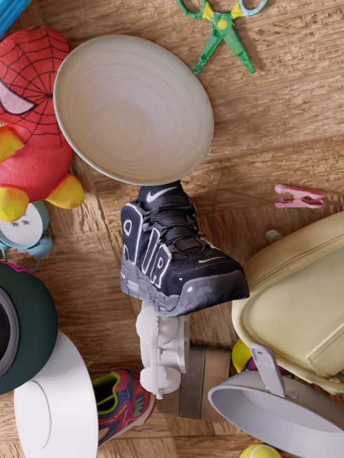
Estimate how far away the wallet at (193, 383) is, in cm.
80.1
